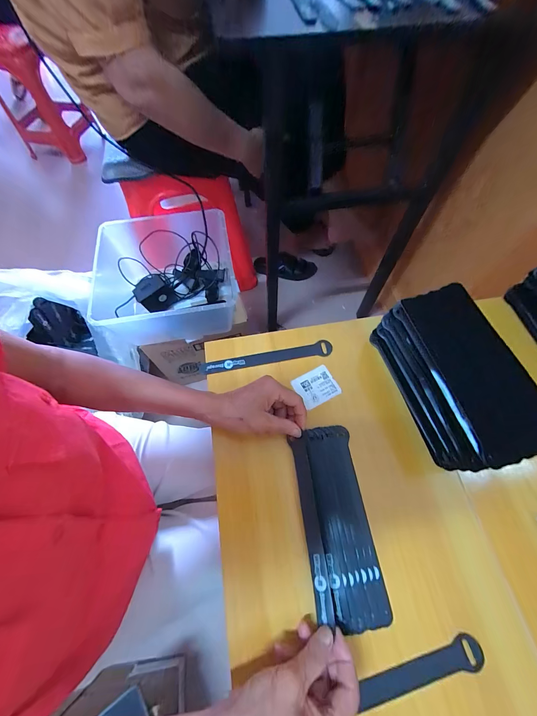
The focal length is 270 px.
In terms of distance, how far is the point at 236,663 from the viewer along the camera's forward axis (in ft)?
0.853

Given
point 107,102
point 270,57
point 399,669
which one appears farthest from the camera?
point 107,102

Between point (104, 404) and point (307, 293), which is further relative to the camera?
point (307, 293)

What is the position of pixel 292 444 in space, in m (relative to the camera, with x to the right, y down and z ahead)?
(0.031, 0.111, 0.342)

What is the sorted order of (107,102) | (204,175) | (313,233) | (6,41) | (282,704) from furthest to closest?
1. (6,41)
2. (313,233)
3. (204,175)
4. (107,102)
5. (282,704)

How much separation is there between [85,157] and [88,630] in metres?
2.215

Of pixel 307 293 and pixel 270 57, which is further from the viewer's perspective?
pixel 307 293

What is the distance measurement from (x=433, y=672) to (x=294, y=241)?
3.978 feet

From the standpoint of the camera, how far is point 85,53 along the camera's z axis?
446 millimetres

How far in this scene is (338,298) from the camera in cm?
112.2

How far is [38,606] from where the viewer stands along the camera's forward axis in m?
0.193

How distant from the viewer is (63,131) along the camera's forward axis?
5.189 feet

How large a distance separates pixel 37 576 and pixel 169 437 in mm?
257

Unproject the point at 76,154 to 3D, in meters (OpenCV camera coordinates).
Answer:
(-1.134, -1.198, 1.573)

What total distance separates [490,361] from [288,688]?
353mm

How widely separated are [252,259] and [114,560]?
3.664 feet

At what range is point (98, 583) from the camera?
0.277 meters

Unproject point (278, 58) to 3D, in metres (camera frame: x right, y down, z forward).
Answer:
(0.014, -0.443, 0.395)

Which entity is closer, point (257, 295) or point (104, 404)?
point (104, 404)

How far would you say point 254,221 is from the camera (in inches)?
54.53

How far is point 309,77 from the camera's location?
46.1 cm

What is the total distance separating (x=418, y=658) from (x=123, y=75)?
90.3cm

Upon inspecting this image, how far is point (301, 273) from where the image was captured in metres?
1.136
